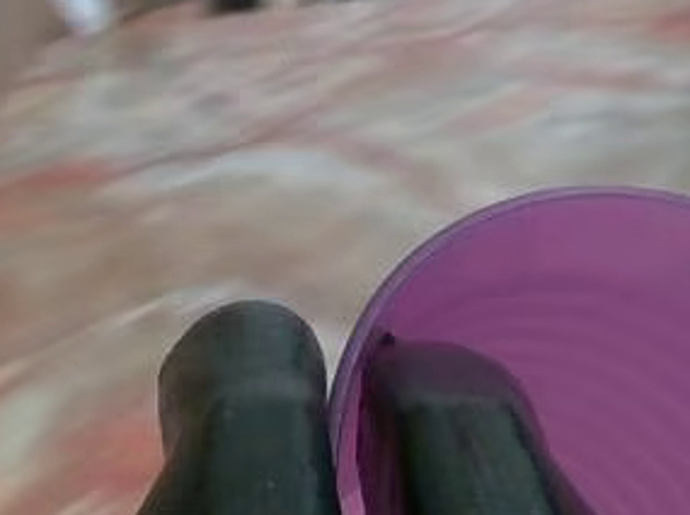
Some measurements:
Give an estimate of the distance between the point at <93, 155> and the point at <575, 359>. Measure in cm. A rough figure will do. 51
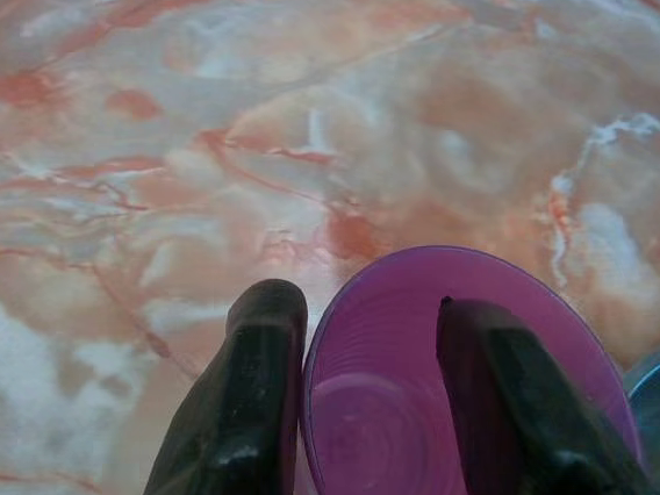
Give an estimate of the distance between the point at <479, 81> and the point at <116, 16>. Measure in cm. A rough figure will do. 22
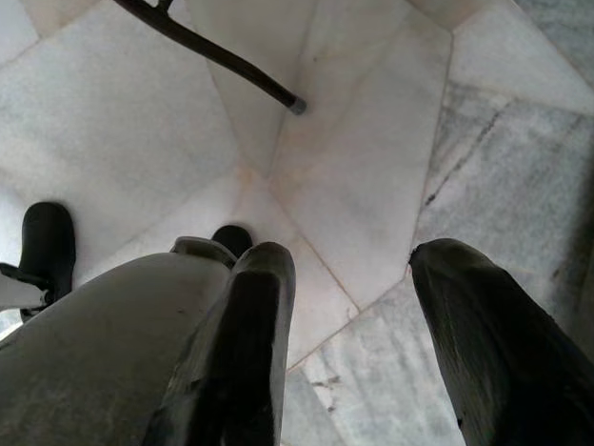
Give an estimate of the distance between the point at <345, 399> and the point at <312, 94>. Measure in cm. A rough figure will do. 50
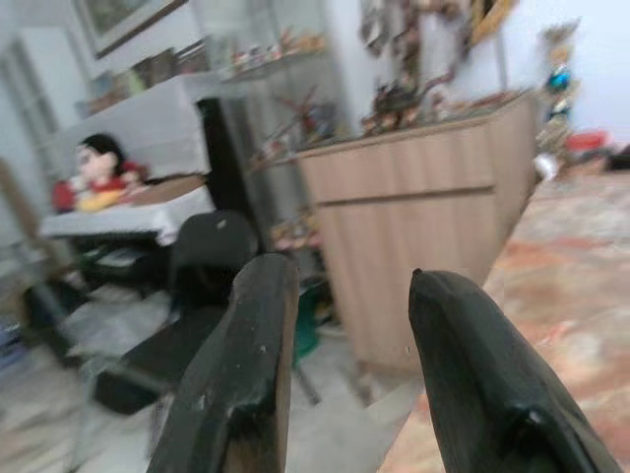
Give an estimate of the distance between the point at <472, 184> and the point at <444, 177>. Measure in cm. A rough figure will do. 7
